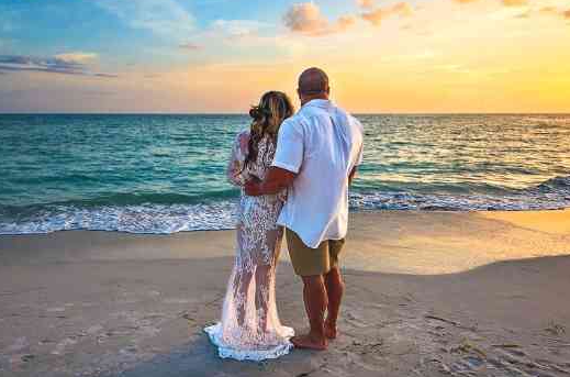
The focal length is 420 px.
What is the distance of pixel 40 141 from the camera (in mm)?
33041

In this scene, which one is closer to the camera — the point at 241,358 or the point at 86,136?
the point at 241,358

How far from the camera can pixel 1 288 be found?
5.45 m

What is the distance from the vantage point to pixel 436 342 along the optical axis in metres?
4.09

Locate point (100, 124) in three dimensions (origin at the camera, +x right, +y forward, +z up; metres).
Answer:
(-32.34, 71.26, 11.31)

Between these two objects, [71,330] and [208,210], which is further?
[208,210]

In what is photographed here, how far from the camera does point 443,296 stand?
5290 millimetres

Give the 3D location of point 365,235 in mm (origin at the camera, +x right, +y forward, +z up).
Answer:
(1566, 8362, -900)

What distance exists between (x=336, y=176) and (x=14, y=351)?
328 centimetres

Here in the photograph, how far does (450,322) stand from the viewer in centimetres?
452

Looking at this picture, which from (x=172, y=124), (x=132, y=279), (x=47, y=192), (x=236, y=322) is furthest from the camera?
(x=172, y=124)

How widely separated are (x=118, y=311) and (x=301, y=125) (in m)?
3.07

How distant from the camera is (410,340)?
4.14 m

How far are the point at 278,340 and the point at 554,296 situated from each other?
360 centimetres

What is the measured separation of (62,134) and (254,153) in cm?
4574

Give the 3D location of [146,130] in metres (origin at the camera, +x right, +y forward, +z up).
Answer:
(-18.52, 54.56, 7.91)

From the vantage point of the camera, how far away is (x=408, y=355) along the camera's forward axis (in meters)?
3.85

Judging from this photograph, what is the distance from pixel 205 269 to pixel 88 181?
11049 mm

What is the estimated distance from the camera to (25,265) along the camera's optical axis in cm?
650

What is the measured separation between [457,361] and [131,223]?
775cm

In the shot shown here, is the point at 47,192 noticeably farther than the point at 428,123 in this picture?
No

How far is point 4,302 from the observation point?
4.94m

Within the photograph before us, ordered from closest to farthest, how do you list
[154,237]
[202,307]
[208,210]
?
[202,307]
[154,237]
[208,210]
